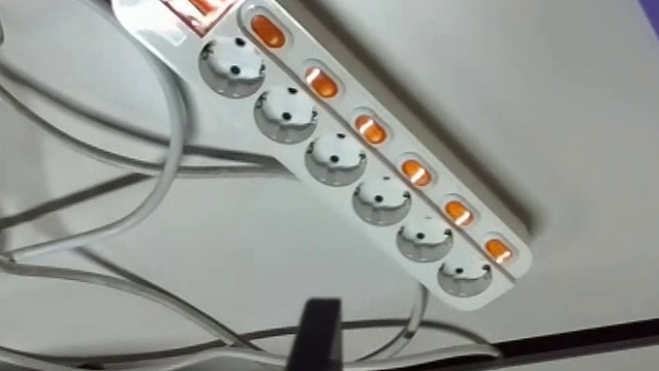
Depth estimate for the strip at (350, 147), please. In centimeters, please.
About 50 centimeters.

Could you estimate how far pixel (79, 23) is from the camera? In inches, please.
19 inches, roughly.

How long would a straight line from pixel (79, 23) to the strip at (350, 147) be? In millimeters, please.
Estimated: 183 millimeters.

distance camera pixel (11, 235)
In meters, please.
0.59 meters or so.

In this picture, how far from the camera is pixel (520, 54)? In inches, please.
That's 19 inches.

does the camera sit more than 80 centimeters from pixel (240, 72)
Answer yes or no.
No.

